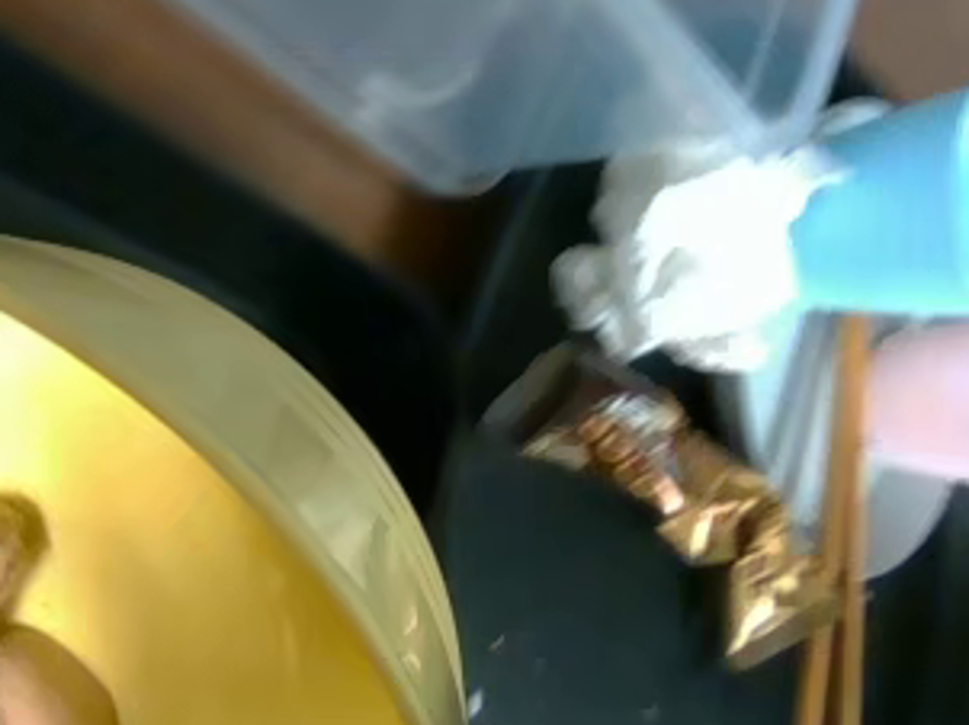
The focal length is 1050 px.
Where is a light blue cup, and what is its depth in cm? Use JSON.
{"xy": [925, 238], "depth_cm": 32.0}
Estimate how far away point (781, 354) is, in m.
0.395
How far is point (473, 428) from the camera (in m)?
0.294
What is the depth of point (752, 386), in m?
0.367
